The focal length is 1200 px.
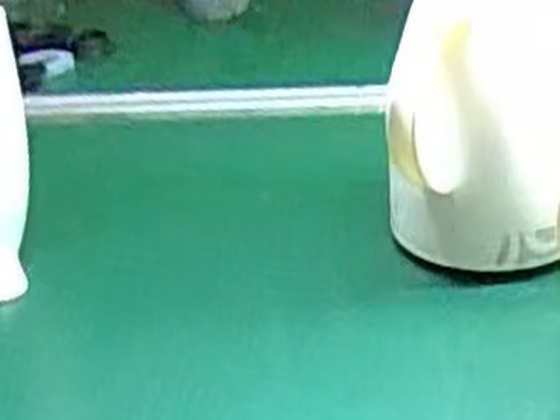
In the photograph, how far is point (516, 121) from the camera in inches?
42.95

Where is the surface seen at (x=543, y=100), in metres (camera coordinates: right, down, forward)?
(0.233, -0.097, 1.050)

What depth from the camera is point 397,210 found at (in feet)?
2.779

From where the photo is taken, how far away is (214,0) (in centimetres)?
109.6

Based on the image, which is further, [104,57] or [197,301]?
[104,57]

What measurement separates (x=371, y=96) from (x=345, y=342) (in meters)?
0.263

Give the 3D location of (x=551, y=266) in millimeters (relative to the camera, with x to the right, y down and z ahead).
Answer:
(192, 40, 841)

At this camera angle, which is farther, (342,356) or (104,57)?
(104,57)

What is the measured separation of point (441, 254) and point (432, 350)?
0.074m

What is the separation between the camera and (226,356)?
0.891 metres

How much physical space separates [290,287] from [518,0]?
0.270 meters

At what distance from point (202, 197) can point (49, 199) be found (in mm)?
123

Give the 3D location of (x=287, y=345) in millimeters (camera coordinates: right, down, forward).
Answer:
(6, 98, 871)

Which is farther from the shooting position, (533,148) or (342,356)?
(533,148)

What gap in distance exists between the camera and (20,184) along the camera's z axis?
929mm

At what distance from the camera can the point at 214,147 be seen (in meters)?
0.974

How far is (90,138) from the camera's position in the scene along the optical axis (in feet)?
3.256

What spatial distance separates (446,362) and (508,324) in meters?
0.051

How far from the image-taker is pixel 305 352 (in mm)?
860

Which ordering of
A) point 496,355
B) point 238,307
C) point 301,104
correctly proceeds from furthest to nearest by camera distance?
point 301,104 > point 238,307 > point 496,355

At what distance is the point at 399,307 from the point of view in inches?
33.87

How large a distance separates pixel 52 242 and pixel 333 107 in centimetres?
25.7

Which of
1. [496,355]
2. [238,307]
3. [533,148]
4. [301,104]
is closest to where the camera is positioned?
[496,355]
